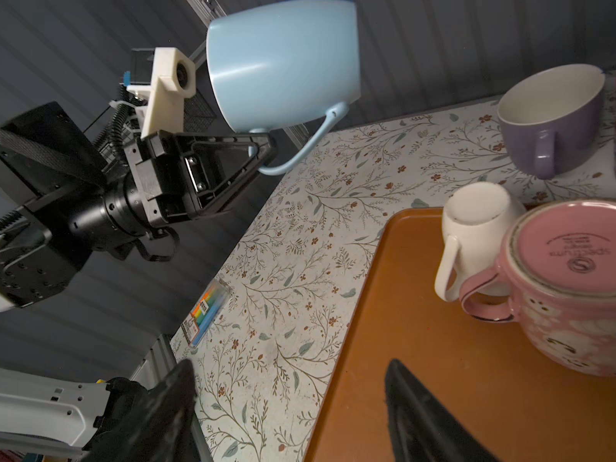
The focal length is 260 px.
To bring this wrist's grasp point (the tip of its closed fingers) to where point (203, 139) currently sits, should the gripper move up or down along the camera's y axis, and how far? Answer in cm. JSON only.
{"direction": "up", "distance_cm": 11.9}

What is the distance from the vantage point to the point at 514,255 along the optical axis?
0.667ft

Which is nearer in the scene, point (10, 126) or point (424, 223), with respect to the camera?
point (10, 126)

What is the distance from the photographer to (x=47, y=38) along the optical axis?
487 mm

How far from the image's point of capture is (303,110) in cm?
19.1

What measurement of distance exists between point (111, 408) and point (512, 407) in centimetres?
50.8

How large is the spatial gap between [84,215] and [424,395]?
0.917ft

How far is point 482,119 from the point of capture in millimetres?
457

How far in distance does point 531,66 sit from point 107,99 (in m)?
0.836

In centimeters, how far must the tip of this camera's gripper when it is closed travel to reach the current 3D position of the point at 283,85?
16.6

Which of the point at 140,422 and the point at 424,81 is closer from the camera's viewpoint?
the point at 140,422

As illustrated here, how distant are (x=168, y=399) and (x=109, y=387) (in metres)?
0.458

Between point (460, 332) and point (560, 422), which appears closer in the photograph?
point (560, 422)

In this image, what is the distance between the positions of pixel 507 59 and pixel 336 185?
13.81 inches

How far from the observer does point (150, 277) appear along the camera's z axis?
0.680 metres

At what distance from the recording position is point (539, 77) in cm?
32.9

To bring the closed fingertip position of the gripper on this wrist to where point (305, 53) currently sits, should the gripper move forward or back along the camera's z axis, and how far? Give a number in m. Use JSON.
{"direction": "forward", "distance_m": 0.074}

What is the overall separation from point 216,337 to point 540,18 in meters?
0.749

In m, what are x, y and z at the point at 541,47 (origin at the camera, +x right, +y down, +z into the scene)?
(0.353, -0.261, 0.414)

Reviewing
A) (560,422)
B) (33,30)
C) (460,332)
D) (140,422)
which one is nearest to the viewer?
(140,422)

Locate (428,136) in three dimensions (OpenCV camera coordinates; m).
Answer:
(0.230, -0.173, 0.514)

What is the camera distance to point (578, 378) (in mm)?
235

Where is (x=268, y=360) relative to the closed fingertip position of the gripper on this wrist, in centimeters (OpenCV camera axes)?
(-6.1, 15.7, 34.4)

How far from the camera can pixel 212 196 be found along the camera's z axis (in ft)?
0.700

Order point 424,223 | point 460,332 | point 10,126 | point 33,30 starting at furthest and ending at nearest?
point 33,30
point 424,223
point 460,332
point 10,126

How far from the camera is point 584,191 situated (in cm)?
31.4

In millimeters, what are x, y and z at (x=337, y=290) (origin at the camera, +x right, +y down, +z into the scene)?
(47, 92, 439)
